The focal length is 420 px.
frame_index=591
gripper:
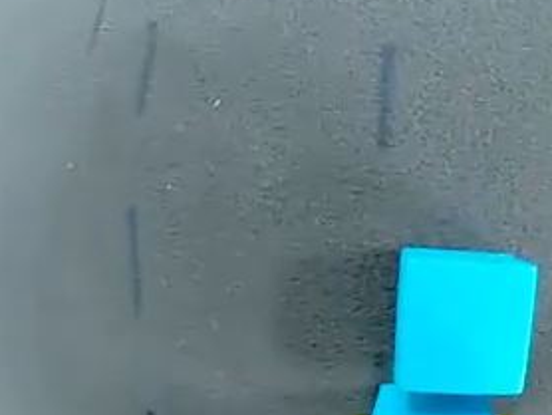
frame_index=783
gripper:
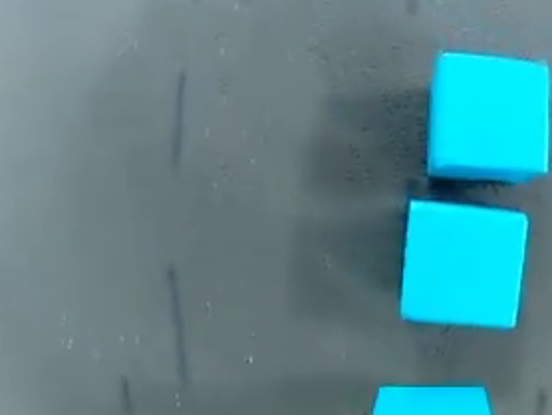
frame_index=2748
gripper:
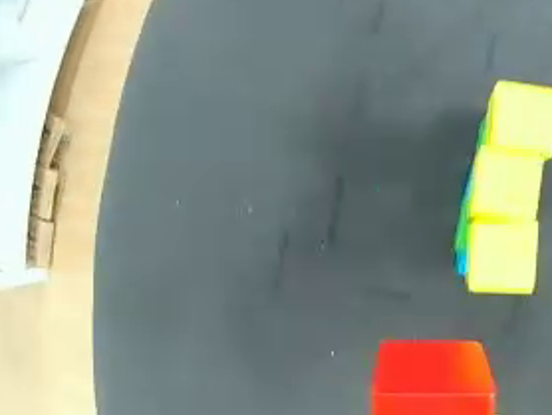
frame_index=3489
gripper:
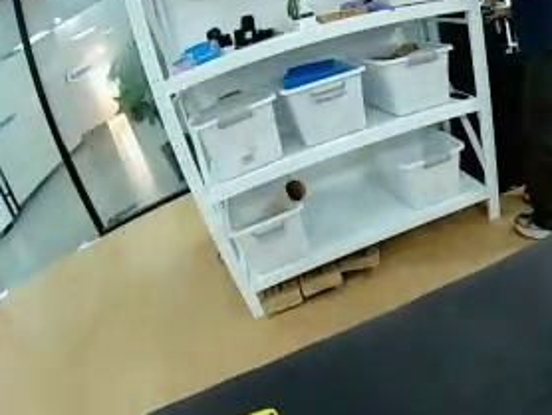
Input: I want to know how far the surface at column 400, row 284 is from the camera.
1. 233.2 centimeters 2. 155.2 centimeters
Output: 2
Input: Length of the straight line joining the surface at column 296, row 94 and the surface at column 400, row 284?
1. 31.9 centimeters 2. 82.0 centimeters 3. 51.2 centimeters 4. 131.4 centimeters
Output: 2
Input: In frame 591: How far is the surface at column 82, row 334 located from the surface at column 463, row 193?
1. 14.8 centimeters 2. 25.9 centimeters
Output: 1
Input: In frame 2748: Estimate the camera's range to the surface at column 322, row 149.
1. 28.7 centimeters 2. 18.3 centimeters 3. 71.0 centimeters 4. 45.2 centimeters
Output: 1
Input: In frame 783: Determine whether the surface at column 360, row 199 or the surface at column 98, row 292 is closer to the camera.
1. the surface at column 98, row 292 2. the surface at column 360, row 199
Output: 2
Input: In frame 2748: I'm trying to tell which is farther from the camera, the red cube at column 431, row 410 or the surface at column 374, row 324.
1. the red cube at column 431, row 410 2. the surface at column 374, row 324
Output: 2
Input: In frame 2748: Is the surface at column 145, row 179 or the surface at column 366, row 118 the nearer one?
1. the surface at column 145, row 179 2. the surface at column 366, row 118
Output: 2
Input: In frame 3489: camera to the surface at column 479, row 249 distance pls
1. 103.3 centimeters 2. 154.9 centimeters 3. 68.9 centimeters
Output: 2
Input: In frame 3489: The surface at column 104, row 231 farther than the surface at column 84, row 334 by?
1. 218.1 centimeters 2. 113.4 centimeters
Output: 2
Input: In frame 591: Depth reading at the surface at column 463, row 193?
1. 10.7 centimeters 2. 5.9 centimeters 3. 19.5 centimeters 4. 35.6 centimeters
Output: 1
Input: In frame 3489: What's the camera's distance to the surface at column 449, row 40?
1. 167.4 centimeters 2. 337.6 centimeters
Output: 1
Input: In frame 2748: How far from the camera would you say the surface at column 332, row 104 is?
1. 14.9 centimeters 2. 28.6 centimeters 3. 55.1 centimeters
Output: 2
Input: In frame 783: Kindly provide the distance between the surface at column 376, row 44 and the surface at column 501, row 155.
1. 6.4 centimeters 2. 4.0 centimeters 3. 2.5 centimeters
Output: 1
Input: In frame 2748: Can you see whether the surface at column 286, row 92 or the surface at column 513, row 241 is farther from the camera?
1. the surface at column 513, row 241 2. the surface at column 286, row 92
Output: 2
